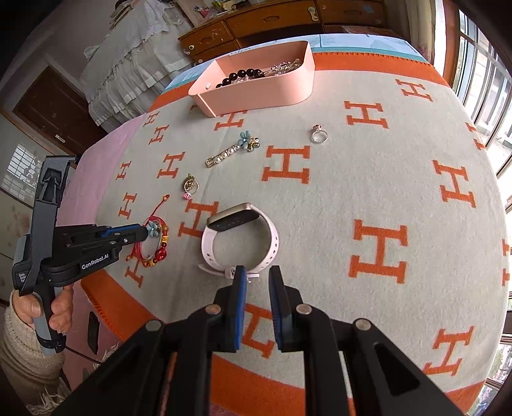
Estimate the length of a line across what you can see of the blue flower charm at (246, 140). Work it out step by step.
Physical size ≈ 2.2 cm
Edge pixels: (240, 135), (256, 148)
Apparent size = √((256 - 240)² + (148 - 135)²) = 21 px
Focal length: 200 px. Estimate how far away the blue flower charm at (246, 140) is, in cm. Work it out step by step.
Distance = focal length · physical size / apparent size = 200 · 2.2 / 21 = 21.0 cm
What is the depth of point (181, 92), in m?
0.367
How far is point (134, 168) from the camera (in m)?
0.310
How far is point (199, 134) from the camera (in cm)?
25.7
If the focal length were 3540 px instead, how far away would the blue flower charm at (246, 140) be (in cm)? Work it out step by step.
Distance = focal length · physical size / apparent size = 3540 · 2.2 / 21 = 370.9 cm
